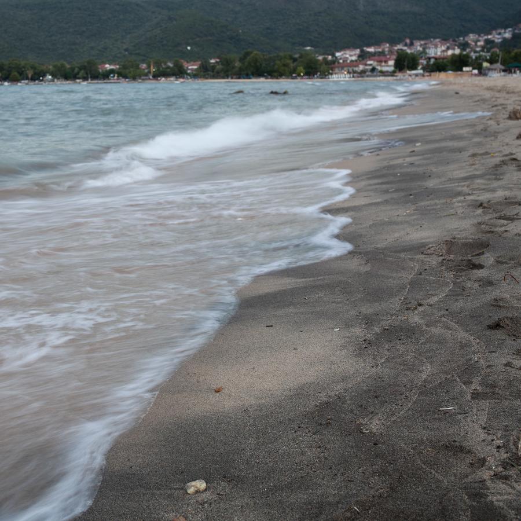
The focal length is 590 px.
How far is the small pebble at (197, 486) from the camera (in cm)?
200.8
